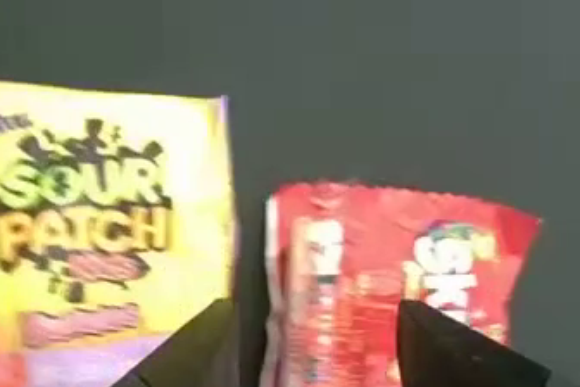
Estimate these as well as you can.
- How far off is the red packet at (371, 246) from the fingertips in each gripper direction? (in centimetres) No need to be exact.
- right: 2 cm; up: 0 cm; forward: 4 cm
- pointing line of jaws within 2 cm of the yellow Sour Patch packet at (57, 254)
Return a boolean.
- false
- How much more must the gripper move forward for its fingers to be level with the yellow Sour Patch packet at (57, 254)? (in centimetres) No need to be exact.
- 2 cm
